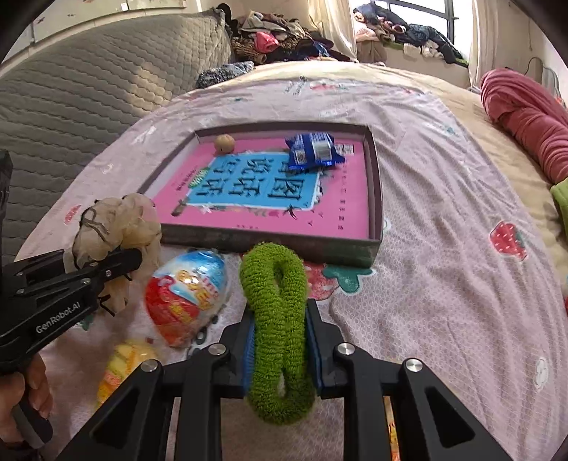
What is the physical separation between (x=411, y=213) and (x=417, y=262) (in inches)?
2.55

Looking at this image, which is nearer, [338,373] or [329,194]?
[338,373]

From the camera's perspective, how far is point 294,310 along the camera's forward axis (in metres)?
0.099

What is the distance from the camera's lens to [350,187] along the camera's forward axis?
249 mm

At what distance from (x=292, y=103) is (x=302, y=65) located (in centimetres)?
90.8

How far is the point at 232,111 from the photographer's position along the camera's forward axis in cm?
47.0

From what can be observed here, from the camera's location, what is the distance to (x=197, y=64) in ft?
3.071

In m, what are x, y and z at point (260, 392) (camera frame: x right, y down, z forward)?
(-0.010, 0.068, 0.077)

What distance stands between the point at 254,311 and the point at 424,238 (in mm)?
179

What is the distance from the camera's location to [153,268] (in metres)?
0.165

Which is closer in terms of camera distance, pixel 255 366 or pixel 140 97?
pixel 255 366

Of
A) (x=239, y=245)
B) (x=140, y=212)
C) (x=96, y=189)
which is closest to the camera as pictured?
(x=140, y=212)

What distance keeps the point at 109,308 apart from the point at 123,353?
0.039 metres

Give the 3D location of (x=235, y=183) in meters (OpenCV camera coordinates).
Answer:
(-0.062, -0.060, 0.281)

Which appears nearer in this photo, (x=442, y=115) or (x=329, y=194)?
(x=329, y=194)

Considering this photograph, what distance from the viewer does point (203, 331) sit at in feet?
0.520

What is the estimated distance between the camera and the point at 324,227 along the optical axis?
8.40 inches

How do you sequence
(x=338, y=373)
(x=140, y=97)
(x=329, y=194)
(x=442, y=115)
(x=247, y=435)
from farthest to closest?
(x=140, y=97), (x=442, y=115), (x=329, y=194), (x=247, y=435), (x=338, y=373)

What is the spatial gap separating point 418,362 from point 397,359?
8.0 cm

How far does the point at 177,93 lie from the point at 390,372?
1207 mm

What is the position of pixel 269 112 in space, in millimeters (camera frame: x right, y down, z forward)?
(-29, -245, 424)

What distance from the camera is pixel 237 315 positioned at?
0.165 m

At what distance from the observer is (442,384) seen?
47 mm
